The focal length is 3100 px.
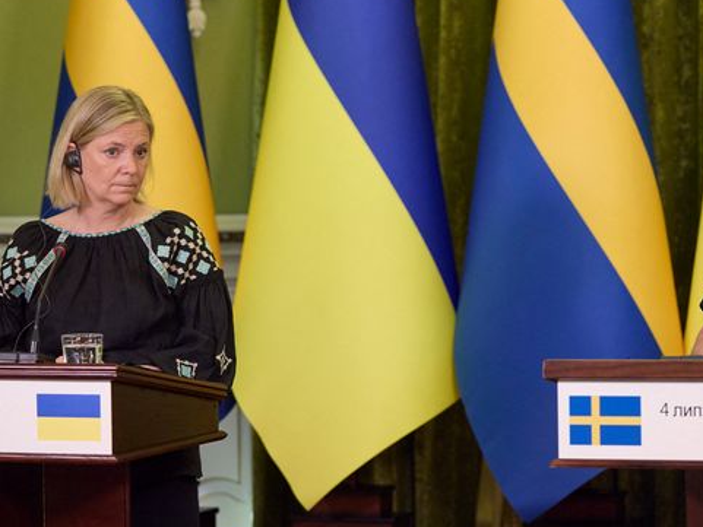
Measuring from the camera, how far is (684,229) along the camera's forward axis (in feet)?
27.7

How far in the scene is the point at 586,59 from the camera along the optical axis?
754 cm

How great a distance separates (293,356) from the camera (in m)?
7.63

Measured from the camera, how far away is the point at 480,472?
28.4ft

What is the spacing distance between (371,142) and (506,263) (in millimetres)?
496

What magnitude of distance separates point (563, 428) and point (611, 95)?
10.7 feet

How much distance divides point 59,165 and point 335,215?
1.92m

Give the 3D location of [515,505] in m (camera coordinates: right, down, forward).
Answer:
(0.39, 0.58, 7.39)

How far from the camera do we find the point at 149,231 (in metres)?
5.79

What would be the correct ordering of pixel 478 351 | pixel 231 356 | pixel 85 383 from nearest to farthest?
pixel 85 383 < pixel 231 356 < pixel 478 351

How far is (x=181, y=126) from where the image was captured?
8.00 meters

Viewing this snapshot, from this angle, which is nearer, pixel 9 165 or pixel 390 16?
pixel 390 16

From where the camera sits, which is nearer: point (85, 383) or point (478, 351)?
point (85, 383)

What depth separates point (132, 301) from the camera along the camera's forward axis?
5.62 m

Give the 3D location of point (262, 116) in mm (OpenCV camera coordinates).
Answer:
(-254, -421, 8854)

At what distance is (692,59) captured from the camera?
8.44 m

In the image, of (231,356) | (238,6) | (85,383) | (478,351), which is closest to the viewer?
(85,383)

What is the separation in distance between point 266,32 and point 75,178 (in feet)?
9.81

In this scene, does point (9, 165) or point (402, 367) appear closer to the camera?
point (402, 367)

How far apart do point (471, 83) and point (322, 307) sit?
4.05 feet

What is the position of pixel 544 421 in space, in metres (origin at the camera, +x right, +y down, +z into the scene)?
(0.46, 0.37, 7.36)

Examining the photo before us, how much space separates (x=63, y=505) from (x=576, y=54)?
2770 millimetres

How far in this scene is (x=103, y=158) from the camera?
19.0 ft
